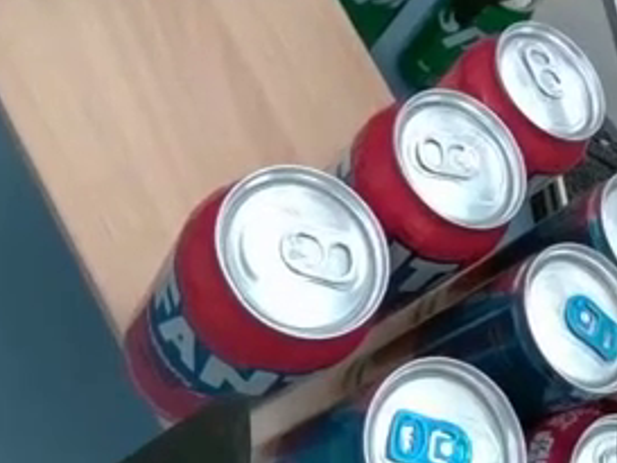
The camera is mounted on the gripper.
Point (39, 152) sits 0.318 m from the camera.
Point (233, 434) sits 0.089 m from the camera.
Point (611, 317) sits 0.235 m from the camera.
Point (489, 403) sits 0.206 m from the camera.
